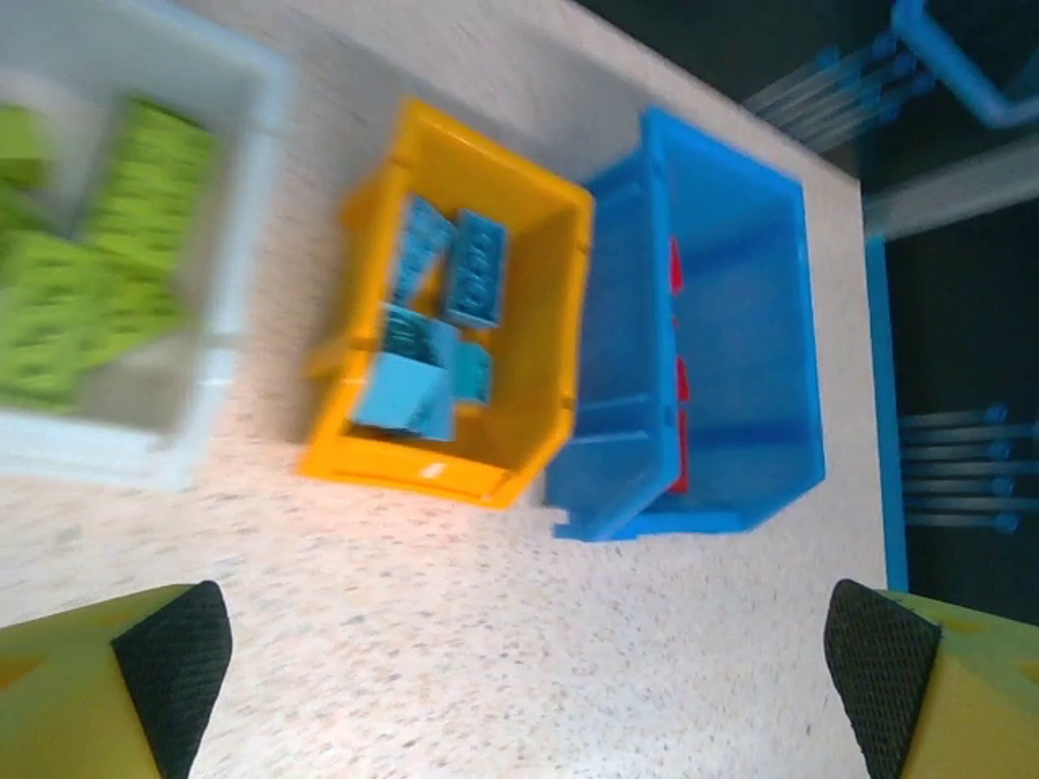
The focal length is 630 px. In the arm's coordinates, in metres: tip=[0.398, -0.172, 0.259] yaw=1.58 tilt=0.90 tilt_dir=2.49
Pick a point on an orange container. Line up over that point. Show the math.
Orange container: at (439, 161)
Spot straight below the gripper: (198, 545)
Offset right in the picture ≈ 0.084 m
Offset up in the picture ≈ 0.193 m
Picture right, in the arm's axes = (cos(yaw), sin(yaw)) = (cos(1.58), sin(1.58)) = (-0.009, 1.000)
Picture up, in the arm's axes = (-sin(yaw), cos(yaw)) = (-1.000, -0.009)
Move = offset right × picture right + offset up × picture up = 0.084 × (-0.009, 1.000) + 0.193 × (-1.000, -0.009) = (-0.194, 0.082) m
Target = tip + move = (0.398, -0.172) + (-0.194, 0.082) = (0.204, -0.090) m
Length of the move = √((-0.194)² + 0.082²) = 0.211 m
Lined up already (within 0.02 m)? 0.211 ≥ 0.02, so no
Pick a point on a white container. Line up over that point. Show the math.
White container: at (73, 55)
Spot straight below the gripper: (198, 545)
Offset right in the picture ≈ -0.072 m
Offset up in the picture ≈ 0.196 m
Picture right, in the arm's axes = (cos(yaw), sin(yaw)) = (cos(1.58), sin(1.58)) = (-0.009, 1.000)
Picture up, in the arm's axes = (-sin(yaw), cos(yaw)) = (-1.000, -0.009)
Move = offset right × picture right + offset up × picture up = -0.072 × (-0.009, 1.000) + 0.196 × (-1.000, -0.009) = (-0.195, -0.074) m
Target = tip + move = (0.398, -0.172) + (-0.195, -0.074) = (0.203, -0.246) m
Length of the move = √((-0.195)² + (-0.074)²) = 0.209 m
Lined up already (within 0.02 m)? 0.209 ≥ 0.02, so no
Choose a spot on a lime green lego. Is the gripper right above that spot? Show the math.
Lime green lego: at (26, 146)
Spot straight below the gripper: (198, 545)
Offset right in the picture ≈ -0.082 m
Offset up in the picture ≈ 0.153 m
Picture right, in the arm's axes = (cos(yaw), sin(yaw)) = (cos(1.58), sin(1.58)) = (-0.009, 1.000)
Picture up, in the arm's axes = (-sin(yaw), cos(yaw)) = (-1.000, -0.009)
Move = offset right × picture right + offset up × picture up = -0.082 × (-0.009, 1.000) + 0.153 × (-1.000, -0.009) = (-0.152, -0.083) m
Target = tip + move = (0.398, -0.172) + (-0.152, -0.083) = (0.246, -0.255) m
Length of the move = √((-0.152)² + (-0.083)²) = 0.173 m
Lined up (within 0.02 m)? 0.173 ≥ 0.02, so no
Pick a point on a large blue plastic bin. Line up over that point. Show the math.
Large blue plastic bin: at (737, 323)
Spot straight below the gripper: (198, 545)
Offset right in the picture ≈ 0.327 m
Offset up in the picture ≈ 0.151 m
Picture right, in the arm's axes = (cos(yaw), sin(yaw)) = (cos(1.58), sin(1.58)) = (-0.009, 1.000)
Picture up, in the arm's axes = (-sin(yaw), cos(yaw)) = (-1.000, -0.009)
Move = offset right × picture right + offset up × picture up = 0.327 × (-0.009, 1.000) + 0.151 × (-1.000, -0.009) = (-0.154, 0.326) m
Target = tip + move = (0.398, -0.172) + (-0.154, 0.326) = (0.244, 0.154) m
Length of the move = √((-0.154)² + 0.326²) = 0.361 m
Lined up already (within 0.02 m)? 0.361 ≥ 0.02, so no
